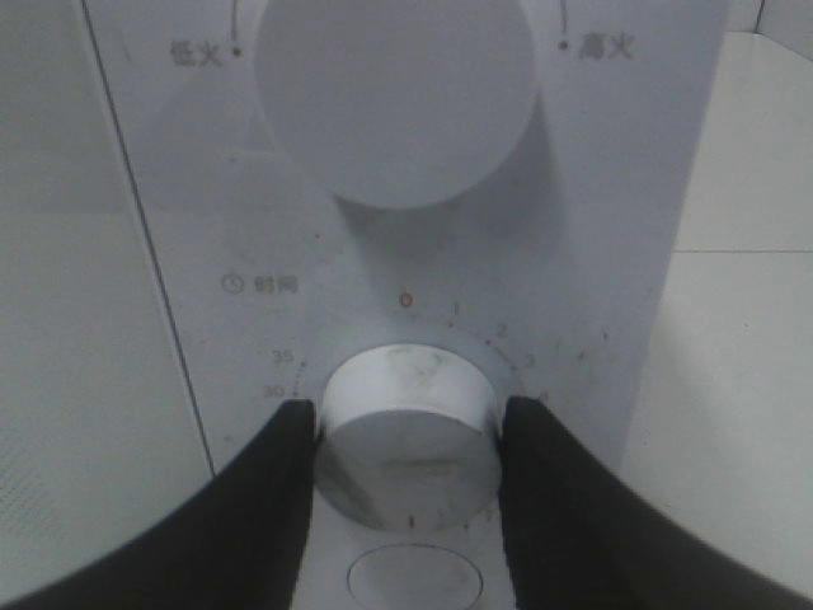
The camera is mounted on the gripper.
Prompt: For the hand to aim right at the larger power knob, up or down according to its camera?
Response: up

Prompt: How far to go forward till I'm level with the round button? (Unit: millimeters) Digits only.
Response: 27

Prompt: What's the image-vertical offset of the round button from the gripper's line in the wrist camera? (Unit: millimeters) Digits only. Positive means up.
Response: -62

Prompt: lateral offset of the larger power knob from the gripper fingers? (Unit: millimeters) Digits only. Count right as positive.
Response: -2

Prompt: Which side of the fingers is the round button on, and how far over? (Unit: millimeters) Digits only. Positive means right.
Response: 2

